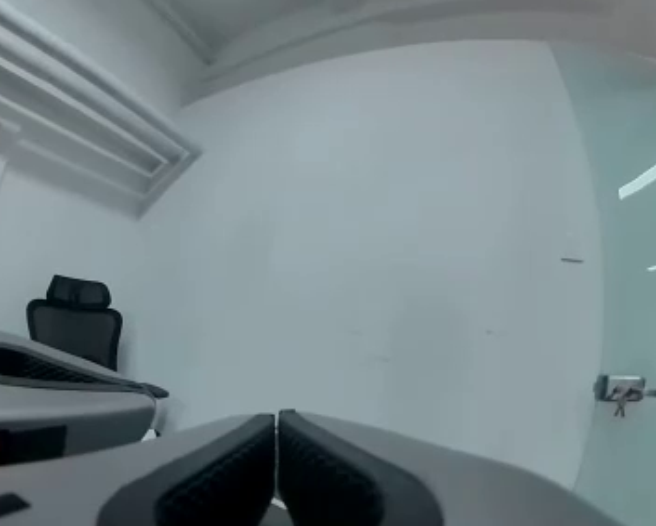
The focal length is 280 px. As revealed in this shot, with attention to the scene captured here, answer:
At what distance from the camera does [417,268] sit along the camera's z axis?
1044 mm

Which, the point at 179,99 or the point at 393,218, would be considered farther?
the point at 179,99

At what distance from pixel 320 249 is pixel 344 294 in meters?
0.218

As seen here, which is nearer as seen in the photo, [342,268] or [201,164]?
[342,268]

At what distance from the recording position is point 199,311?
52.04 inches

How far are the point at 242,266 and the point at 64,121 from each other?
4.852 ft

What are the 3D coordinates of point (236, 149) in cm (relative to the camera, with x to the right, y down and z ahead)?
(-50.5, -66.0, 149.9)

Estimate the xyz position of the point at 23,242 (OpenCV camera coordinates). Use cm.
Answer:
(-161.4, -13.8, 97.9)

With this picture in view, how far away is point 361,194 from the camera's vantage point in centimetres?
118.4

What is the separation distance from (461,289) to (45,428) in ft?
3.544

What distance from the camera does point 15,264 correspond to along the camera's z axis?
0.932m

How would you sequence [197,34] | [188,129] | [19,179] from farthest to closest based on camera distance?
[197,34] > [188,129] > [19,179]

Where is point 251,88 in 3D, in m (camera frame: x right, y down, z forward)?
(-0.450, -1.131, 1.604)

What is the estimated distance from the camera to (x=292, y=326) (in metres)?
1.141

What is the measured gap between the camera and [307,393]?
3.438 ft

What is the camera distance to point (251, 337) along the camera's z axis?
119.0cm

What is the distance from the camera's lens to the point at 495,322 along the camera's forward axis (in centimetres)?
91.0

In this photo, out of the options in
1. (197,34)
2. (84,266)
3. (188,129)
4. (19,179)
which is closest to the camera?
(19,179)

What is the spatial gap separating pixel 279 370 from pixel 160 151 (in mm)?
1576

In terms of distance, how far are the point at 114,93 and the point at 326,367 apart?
5.430ft

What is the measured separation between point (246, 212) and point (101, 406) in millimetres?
1357

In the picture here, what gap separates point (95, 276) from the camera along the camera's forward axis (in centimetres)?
138.1

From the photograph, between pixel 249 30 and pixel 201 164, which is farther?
pixel 249 30
